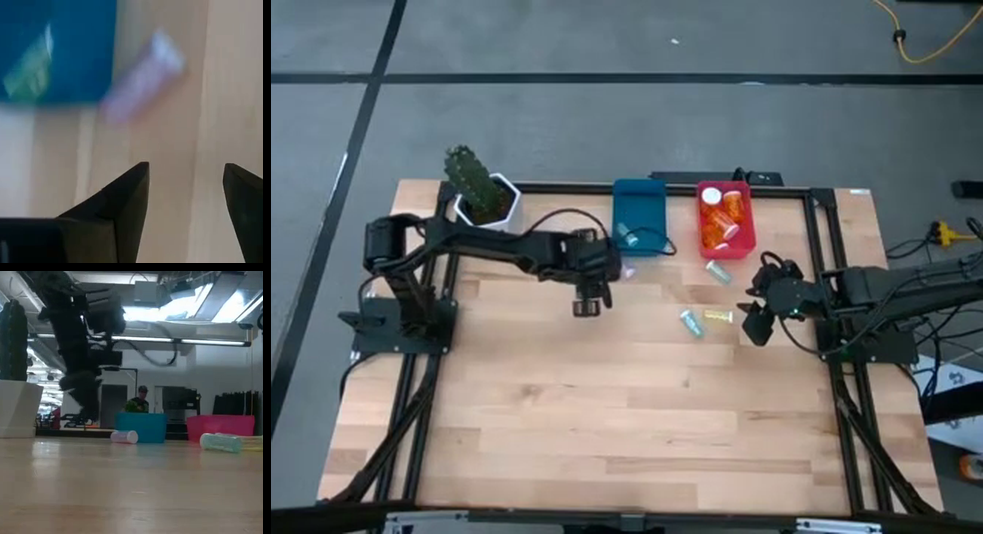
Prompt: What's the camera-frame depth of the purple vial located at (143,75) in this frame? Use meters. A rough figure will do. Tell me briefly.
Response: Roughly 0.15 meters.

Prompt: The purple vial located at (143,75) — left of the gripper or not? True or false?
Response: True

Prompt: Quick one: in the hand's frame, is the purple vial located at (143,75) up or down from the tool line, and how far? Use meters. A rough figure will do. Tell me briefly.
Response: Target offset 0.04 meters up.

